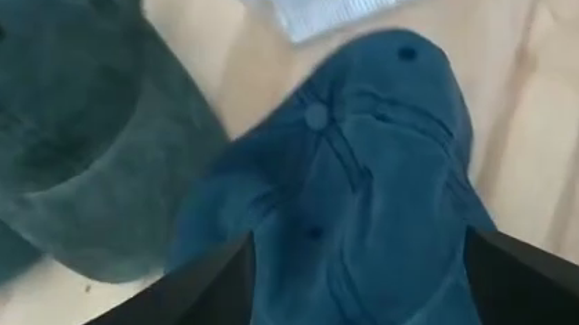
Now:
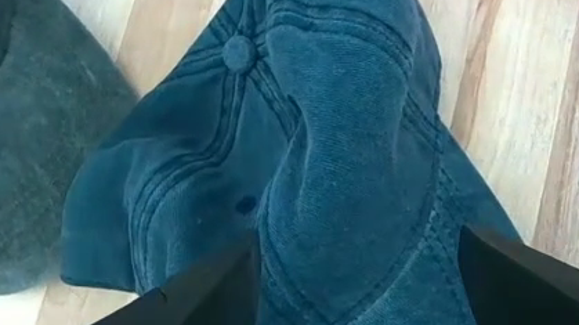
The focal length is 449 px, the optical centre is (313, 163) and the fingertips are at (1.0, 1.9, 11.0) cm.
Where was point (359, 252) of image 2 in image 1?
[407, 280]
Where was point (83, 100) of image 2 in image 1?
[188, 137]
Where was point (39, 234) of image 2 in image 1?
[151, 238]
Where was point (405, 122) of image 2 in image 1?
[445, 189]
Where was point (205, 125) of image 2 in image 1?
[286, 167]
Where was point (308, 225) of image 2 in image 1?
[373, 260]
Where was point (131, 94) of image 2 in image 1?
[223, 133]
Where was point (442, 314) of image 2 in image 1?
out of view
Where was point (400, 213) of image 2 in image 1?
[437, 254]
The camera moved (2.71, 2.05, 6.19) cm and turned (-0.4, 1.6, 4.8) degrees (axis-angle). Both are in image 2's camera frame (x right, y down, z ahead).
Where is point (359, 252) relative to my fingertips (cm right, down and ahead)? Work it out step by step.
Same point in image 1: (407, 280)
Lens distortion: small
Without the rotation = (407, 280) rotated by (0.4, -1.6, -4.8) degrees = (403, 268)
Disparity in x = 403 - 359 = 44 px
Pixels from centre = 403 - 313 = 90 px
Depth = (focal length * move right - pixels from centre * move ahead) / disparity = (449 * 2.71 - 90 * 6.19) / 44 = (1216.79 - 557.1) / 44 = 659.69 / 44 = 15.0 cm
Right of the camera = (x - centre x) * depth / focal length = (359 - 313) * 15.0 / 449 = 1.5 cm
Down from the camera = (y - centre y) * depth / focal length = (252 - 163) * 15.0 / 449 = 3.0 cm
Offset = (right, down, depth) - fingertips = (1.5, 3.0, 15.0) - (1.0, 1.9, 11.0) = (0.5, 1.1, 4.0) cm
Between the fingers? no
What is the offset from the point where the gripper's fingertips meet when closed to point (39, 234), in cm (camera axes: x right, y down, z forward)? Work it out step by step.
Same point in image 1: (151, 238)
Lens distortion: small
Without the rotation = (151, 238) rotated by (0.4, -1.6, -4.8) degrees = (144, 249)
Disparity in x = 144 - 39 = 105 px
Pixels from centre = 144 - 313 = -169 px
Depth = (focal length * move right - pixels from centre * move ahead) / disparity = (449 * 2.71 - (-169) * 6.19) / 105 = (1216.79 - (-1046.11)) / 105 = 2262.9 / 105 = 21.6 cm
Right of the camera = (x - centre x) * depth / focal length = (39 - 313) * 21.6 / 449 = -13.2 cm
Down from the camera = (y - centre y) * depth / focal length = (234 - 163) * 21.6 / 449 = 3.4 cm
Offset = (right, down, depth) - fingertips = (-13.2, 3.4, 21.6) - (1.0, 1.9, 11.0) = (-14.2, 1.5, 10.6) cm
Between the fingers? no
